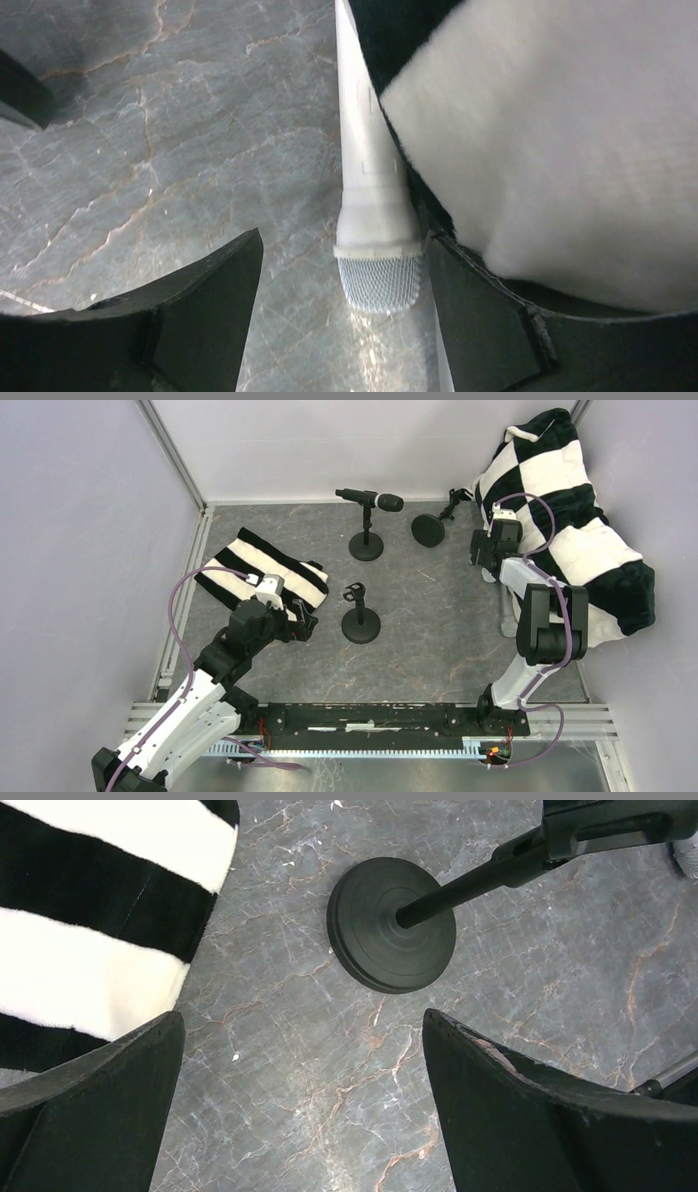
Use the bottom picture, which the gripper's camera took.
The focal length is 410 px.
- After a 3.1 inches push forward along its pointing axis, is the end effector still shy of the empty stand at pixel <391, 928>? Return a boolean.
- True
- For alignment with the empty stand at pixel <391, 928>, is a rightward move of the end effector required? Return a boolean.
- True
